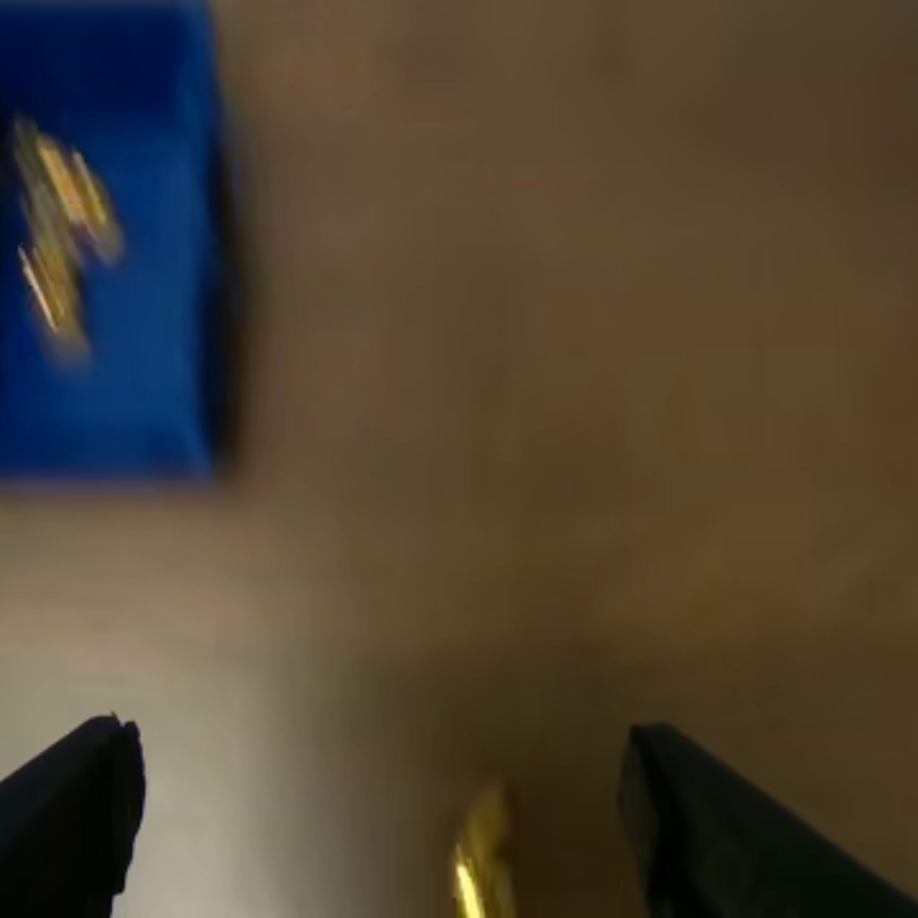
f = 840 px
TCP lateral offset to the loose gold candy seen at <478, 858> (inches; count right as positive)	+1.0
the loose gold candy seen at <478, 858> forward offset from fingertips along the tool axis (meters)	0.104
